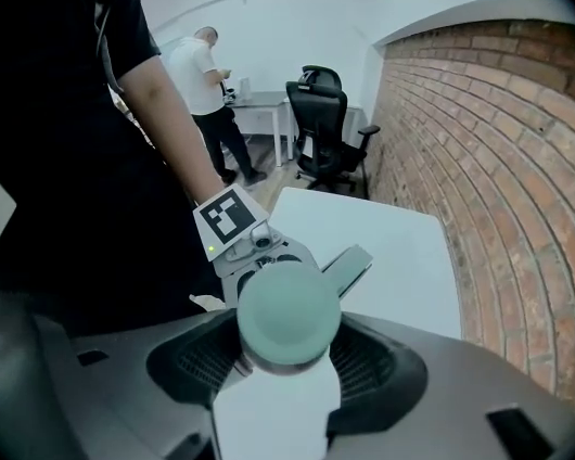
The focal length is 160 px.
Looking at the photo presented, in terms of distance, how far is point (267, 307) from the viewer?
0.065m

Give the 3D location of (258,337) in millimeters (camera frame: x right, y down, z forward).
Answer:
(-12, 45, 60)

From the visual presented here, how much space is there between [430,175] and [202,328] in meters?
0.885

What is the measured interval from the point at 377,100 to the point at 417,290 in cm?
214.4

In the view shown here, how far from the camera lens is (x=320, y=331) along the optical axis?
0.216ft

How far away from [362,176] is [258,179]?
1.248 metres

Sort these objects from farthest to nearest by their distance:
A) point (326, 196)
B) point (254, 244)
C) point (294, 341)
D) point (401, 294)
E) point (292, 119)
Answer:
point (292, 119), point (326, 196), point (401, 294), point (254, 244), point (294, 341)

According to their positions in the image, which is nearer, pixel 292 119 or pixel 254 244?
pixel 254 244

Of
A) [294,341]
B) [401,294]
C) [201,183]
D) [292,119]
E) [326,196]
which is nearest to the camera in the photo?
[294,341]

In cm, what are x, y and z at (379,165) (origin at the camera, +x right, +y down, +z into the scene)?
(82.2, -58.3, 131.4)

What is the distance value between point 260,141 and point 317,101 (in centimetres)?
189.7

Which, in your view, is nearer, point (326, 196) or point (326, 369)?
point (326, 369)

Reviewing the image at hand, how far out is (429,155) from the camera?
0.582 m

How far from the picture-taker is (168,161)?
231mm

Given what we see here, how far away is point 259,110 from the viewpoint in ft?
4.973

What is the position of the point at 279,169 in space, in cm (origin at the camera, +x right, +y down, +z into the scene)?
(-10.4, -77.6, 204.0)

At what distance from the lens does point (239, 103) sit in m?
1.576

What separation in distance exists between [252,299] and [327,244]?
41.2 centimetres

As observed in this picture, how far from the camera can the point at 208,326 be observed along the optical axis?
0.209ft

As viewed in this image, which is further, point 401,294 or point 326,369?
point 401,294

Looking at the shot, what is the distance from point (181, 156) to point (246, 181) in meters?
1.744

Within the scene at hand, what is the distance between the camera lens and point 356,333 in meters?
0.063

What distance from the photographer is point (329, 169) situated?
121.0cm
